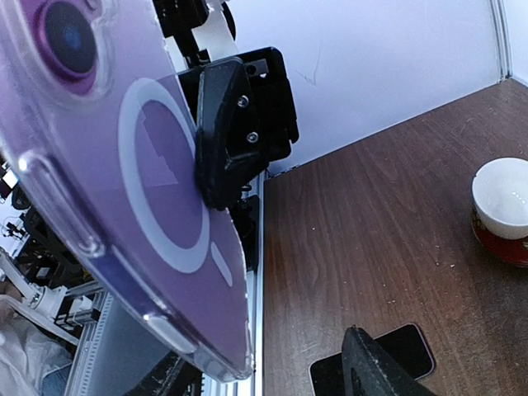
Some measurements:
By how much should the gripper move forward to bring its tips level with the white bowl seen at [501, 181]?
218 mm.
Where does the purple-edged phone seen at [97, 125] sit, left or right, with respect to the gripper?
Left.
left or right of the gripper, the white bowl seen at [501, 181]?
Right.
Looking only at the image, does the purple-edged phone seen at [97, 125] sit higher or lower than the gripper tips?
Higher.
